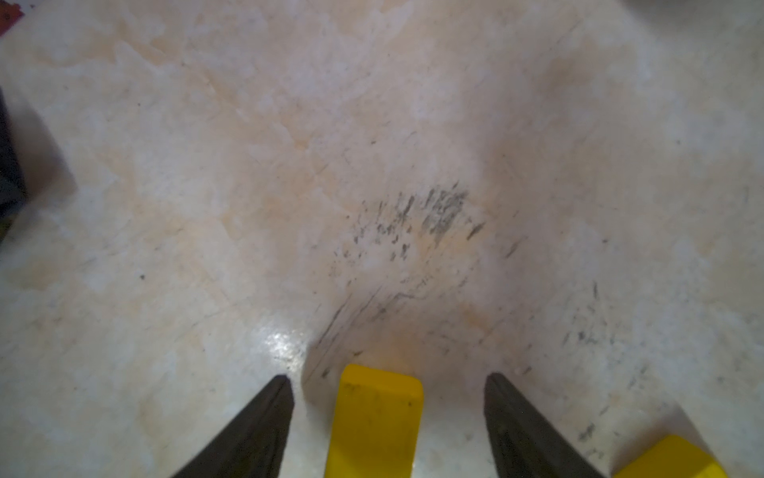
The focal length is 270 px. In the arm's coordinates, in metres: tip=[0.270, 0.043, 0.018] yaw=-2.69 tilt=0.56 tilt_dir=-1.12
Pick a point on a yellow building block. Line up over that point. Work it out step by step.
Yellow building block: at (380, 399)
Spot straight below the gripper: (386, 388)
Offset right in the picture ≈ -0.002 m
Offset up in the picture ≈ -0.002 m
Picture right, in the arm's axes = (cos(yaw), sin(yaw)) = (cos(-2.69), sin(-2.69)) = (-0.900, -0.436)
Picture up, in the arm's axes = (-sin(yaw), cos(yaw)) = (0.436, -0.900)
Move = offset right · picture right + offset up · picture up = -0.002 · (-0.900, -0.436) + (-0.002) · (0.436, -0.900) = (0.001, 0.003) m
New position = tip + move = (0.270, 0.043) + (0.001, 0.003) = (0.271, 0.046) m
Distance to move = √(0.001² + 0.003²) = 0.003 m
Already lined up (within 0.02 m)? 0.003 < 0.02, so yes
